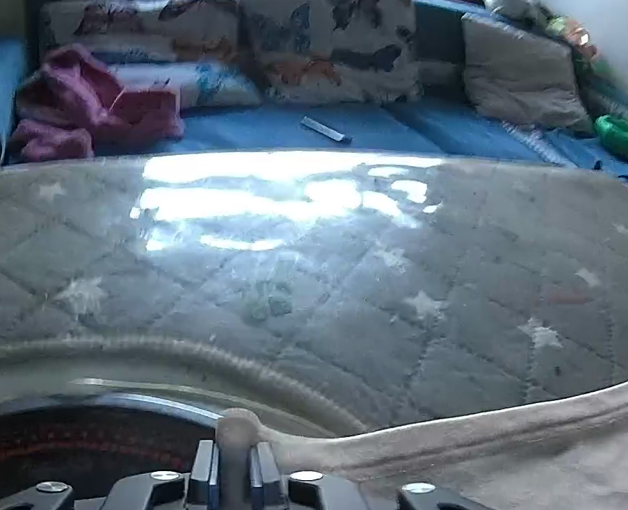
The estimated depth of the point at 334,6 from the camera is 1585 millimetres.
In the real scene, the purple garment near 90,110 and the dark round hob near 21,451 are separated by 1073 millimetres, point to point.
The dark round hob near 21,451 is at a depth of 164 millimetres.
